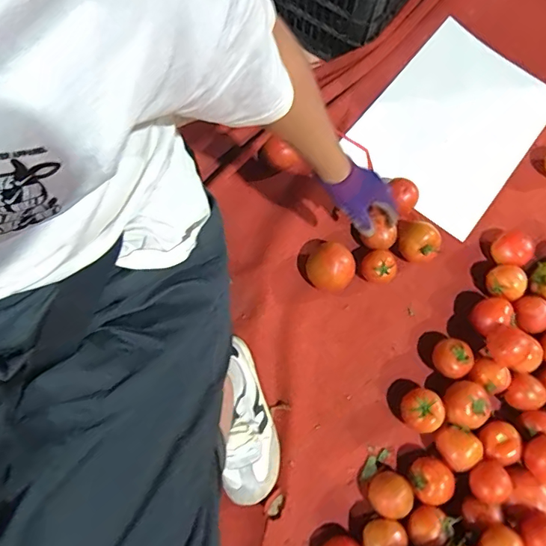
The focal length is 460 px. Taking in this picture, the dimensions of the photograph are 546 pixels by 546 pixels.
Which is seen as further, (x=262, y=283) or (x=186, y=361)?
(x=262, y=283)

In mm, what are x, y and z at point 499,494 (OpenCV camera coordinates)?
(325, 318, 655)

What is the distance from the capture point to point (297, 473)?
2.311ft

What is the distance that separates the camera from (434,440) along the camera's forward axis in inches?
28.10

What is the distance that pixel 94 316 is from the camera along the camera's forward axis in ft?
1.27

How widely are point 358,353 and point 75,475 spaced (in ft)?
1.71

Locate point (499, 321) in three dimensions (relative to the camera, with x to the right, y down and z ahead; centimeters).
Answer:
(37.1, 8.0, 74.7)

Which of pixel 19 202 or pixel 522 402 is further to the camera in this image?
pixel 522 402

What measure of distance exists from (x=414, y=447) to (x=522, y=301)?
302 mm

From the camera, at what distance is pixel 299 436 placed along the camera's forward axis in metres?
0.72

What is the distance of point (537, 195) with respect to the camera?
0.89 meters

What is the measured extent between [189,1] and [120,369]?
298mm

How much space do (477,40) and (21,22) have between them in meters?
1.05

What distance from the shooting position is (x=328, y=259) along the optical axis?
757 mm

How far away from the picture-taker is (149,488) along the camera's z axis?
39.1 centimetres

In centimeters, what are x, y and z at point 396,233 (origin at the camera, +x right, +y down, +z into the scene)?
(21.7, -6.9, 79.9)

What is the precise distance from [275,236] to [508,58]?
667 mm

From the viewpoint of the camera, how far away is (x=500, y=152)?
1.03 meters

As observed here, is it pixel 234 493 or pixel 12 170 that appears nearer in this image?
pixel 12 170

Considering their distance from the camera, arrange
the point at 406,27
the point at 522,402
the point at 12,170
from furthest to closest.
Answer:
the point at 406,27 → the point at 522,402 → the point at 12,170

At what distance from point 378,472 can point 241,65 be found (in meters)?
0.64

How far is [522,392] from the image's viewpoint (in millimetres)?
727

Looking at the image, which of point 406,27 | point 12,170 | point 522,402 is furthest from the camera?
point 406,27
